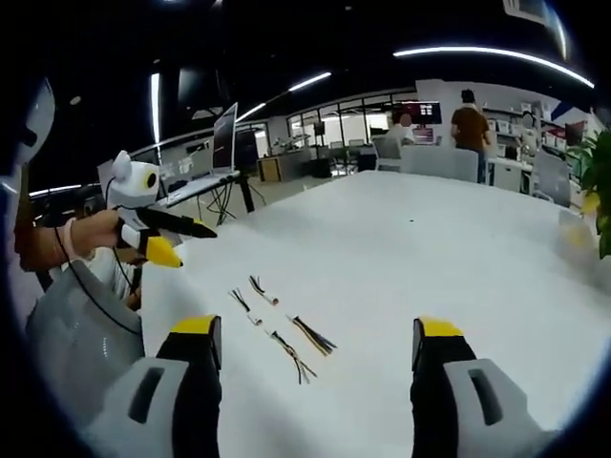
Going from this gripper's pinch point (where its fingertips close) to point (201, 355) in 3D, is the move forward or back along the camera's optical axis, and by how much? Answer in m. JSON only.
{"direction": "back", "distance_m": 0.062}

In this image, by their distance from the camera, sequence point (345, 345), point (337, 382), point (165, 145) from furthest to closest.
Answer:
point (165, 145)
point (345, 345)
point (337, 382)

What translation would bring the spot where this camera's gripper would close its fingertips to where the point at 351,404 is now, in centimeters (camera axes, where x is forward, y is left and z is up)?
(0.7, -2.5, -10.3)

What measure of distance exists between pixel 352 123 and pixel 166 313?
5.758m

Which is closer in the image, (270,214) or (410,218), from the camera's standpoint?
(410,218)

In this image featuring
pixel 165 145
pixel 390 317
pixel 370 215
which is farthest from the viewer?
pixel 165 145

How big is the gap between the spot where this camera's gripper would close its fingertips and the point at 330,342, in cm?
10.8

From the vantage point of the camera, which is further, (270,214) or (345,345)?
(270,214)

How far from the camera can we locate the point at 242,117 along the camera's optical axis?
15.696 ft

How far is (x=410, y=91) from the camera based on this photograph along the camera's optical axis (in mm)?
3695

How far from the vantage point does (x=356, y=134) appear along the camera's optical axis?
16.184 ft

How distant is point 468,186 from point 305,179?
433.9cm

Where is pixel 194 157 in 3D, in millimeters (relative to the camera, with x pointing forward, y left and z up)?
(4553, 3210, 2040)

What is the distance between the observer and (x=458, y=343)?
6.2 cm

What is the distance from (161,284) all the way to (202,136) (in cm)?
577.4

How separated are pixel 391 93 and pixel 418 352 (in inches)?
226.04

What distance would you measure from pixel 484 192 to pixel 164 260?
990 mm

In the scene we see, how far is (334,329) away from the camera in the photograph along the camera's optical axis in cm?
22.4

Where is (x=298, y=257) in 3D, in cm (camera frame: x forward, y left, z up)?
(38.9, 2.7, -4.7)

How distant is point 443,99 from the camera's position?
3.100 meters

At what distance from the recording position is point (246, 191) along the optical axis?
2.694ft

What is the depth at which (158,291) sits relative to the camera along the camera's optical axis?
1.058 ft

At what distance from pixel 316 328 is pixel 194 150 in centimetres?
594.0

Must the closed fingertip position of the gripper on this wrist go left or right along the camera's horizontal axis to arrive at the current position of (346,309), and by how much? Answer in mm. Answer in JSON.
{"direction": "right", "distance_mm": 33}

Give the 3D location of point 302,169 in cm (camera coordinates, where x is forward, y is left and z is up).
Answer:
(509.9, 26.7, 165.8)

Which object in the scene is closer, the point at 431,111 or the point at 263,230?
the point at 263,230

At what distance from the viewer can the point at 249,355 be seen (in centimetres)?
19.9
